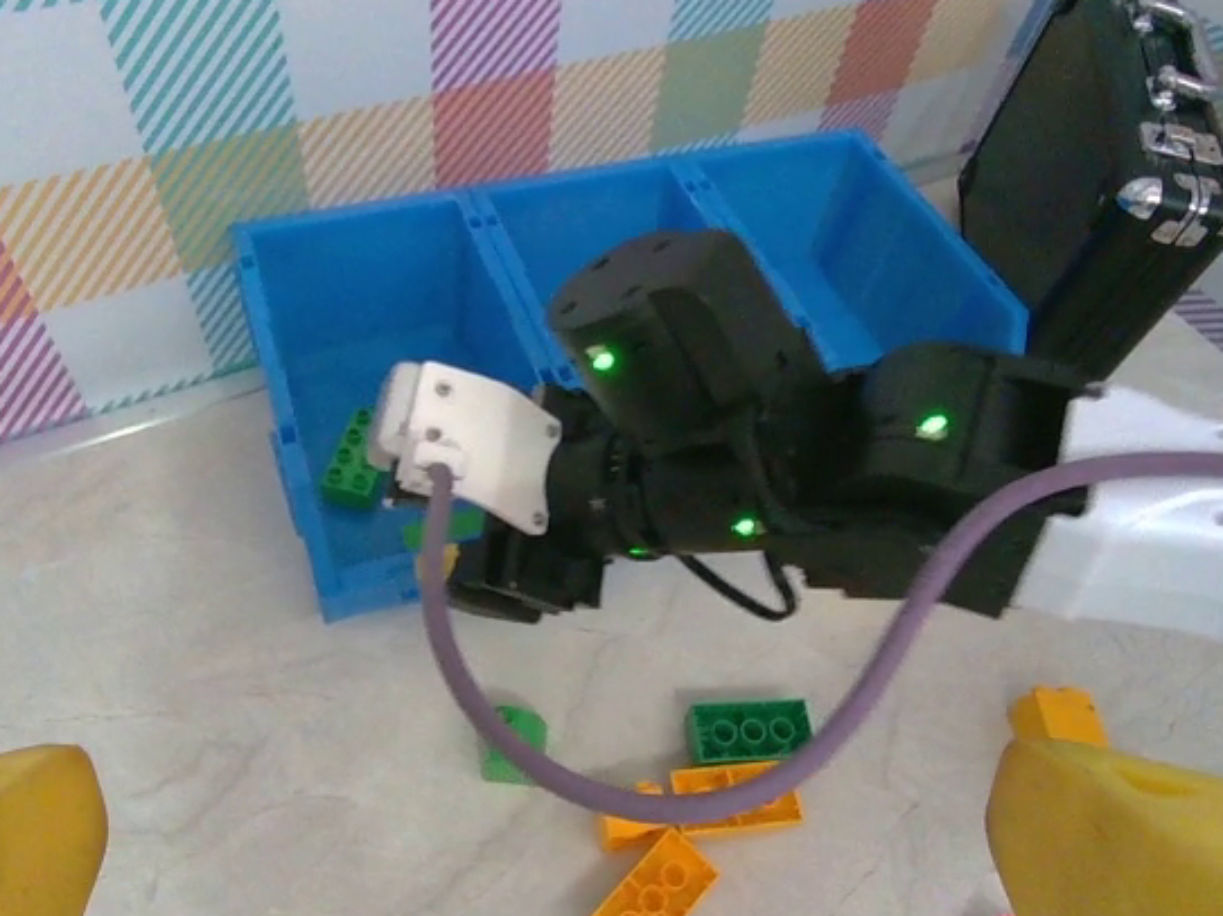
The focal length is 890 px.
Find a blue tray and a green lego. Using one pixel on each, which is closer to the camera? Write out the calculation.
Blue tray: at (450, 274), depth ~ 61.4 cm
Green lego: at (725, 729), depth ~ 47.6 cm
Compare the depths: 47.6 < 61.4
Closer: green lego
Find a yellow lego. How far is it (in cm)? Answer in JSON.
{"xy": [671, 881], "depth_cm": 42.9}
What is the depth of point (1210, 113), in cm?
50.8
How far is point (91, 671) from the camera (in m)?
0.486
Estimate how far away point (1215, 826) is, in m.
0.070
